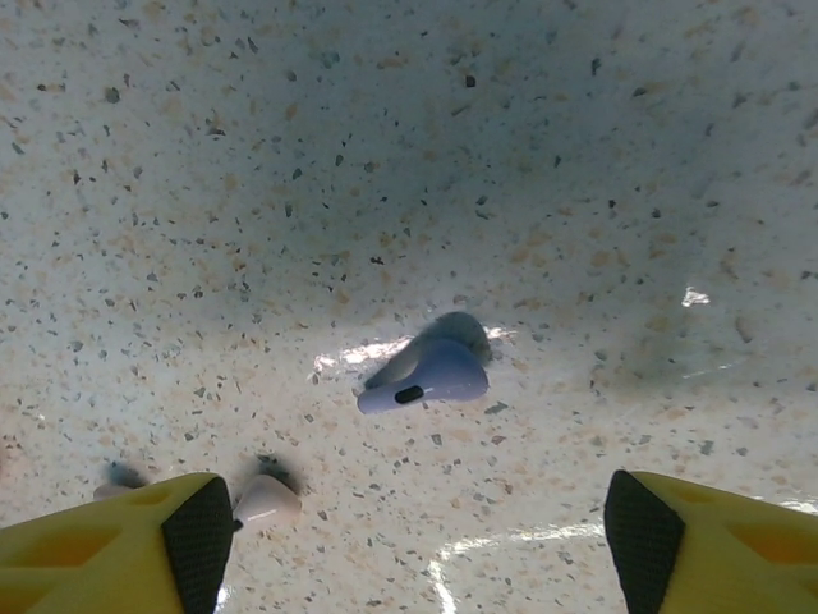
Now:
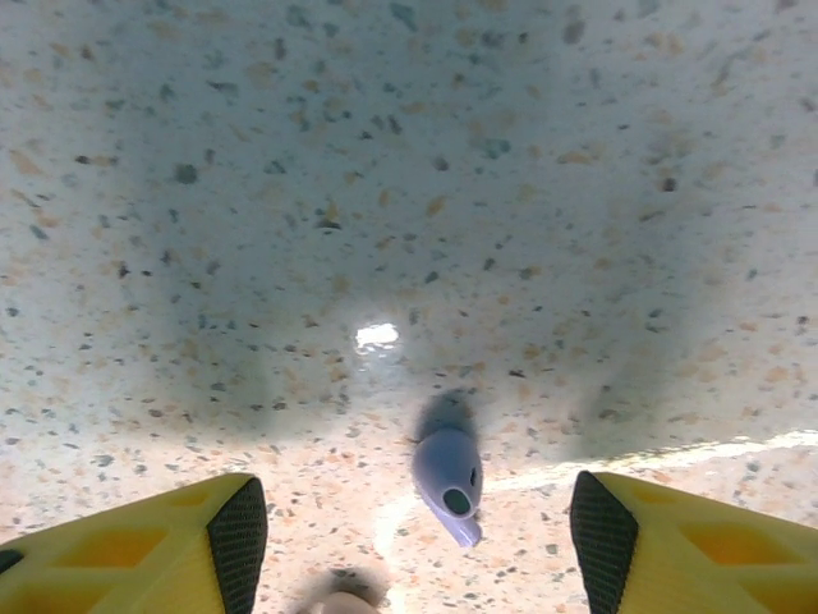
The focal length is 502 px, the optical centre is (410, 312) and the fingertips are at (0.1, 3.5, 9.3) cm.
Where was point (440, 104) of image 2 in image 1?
[282, 25]
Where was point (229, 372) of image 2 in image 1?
[158, 264]
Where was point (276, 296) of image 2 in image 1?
[185, 194]
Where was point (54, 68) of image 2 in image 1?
[17, 16]
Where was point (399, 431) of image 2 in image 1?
[292, 317]
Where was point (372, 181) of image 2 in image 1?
[242, 93]
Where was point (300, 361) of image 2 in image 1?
[209, 252]
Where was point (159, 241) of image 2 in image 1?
[98, 151]
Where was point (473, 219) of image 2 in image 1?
[321, 121]
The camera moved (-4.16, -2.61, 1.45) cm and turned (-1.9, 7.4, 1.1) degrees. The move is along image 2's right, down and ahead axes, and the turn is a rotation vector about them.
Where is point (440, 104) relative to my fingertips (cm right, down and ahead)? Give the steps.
Match in image 1: (282, 25)
Lens distortion: small
Corrected for the turn = (282, 25) rotated by (1.9, -7.4, -1.1) degrees = (201, -8)
Shift in x = 201 - 440 = -239 px
Pixels from centre = 201 - 410 = -209 px
Depth = (focal length * move right - pixels from centre * move ahead) / shift = (502 * (-4.16) - (-209) * 1.45) / (-239) = (-2088.32 - (-303.05)) / (-239) = -1785.27 / (-239) = 7.5 cm
Right of the camera = (x - centre x) * depth / focal length = (440 - 410) * 7.5 / 502 = 0.4 cm
Down from the camera = (y - centre y) * depth / focal length = (104 - 312) * 7.5 / 502 = -3.1 cm
From the fingertips = (right, down, depth) - fingertips = (0.4, -3.1, 7.5) - (0.1, 3.5, 9.3) = (0.3, -6.6, -1.8) cm
Between the fingers? no
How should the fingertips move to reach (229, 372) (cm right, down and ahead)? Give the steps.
Match in image 1: (158, 264)
Lens distortion: small
Corrected for the turn = (158, 264) rotated by (1.9, -7.4, -1.1) degrees = (68, 249)
Shift in x = 68 - 229 = -161 px
Pixels from centre = 68 - 410 = -342 px
Depth = (focal length * move right - pixels from centre * move ahead) / shift = (502 * (-4.16) - (-342) * 1.45) / (-161) = (-2088.32 - (-495.9)) / (-161) = -1592.42 / (-161) = 9.9 cm
Right of the camera = (x - centre x) * depth / focal length = (229 - 410) * 9.9 / 502 = -3.6 cm
Down from the camera = (y - centre y) * depth / focal length = (372 - 312) * 9.9 / 502 = 1.2 cm
From the fingertips = (right, down, depth) - fingertips = (-3.6, 1.2, 9.9) - (0.1, 3.5, 9.3) = (-3.7, -2.3, 0.6) cm
Between the fingers? no
